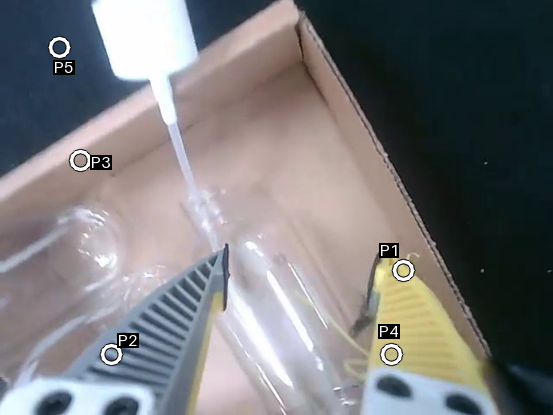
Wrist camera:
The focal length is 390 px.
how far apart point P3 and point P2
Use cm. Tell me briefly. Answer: Best guess: 7.5 centimetres.
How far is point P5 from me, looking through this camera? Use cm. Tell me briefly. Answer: Estimated at 17.8 centimetres.
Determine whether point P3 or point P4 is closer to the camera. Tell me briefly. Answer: Point P4, I think.
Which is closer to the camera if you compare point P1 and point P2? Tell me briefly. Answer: Point P2 is the nearer one.
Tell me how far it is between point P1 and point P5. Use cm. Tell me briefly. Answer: About 17.3 centimetres apart.
